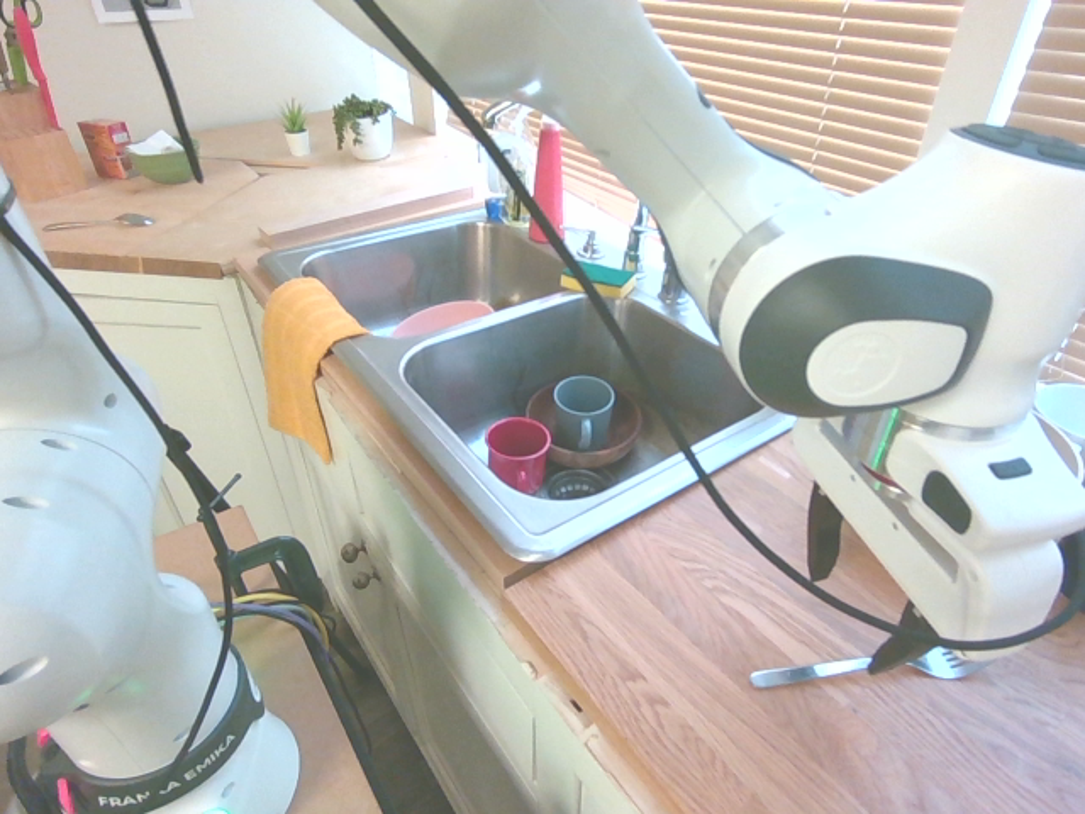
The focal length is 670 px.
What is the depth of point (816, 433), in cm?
48.0
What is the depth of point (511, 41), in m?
0.220
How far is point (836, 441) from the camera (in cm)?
45.8
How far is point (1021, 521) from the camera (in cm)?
32.0
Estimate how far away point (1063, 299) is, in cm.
29.6
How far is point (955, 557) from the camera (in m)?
0.366
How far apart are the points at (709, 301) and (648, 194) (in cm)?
7.3
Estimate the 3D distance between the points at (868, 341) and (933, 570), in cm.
17.5
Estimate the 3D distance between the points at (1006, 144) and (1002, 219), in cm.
3.1
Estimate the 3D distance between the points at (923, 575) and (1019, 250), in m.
0.197
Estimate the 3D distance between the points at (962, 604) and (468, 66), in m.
0.363
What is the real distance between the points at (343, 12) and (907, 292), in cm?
24.0
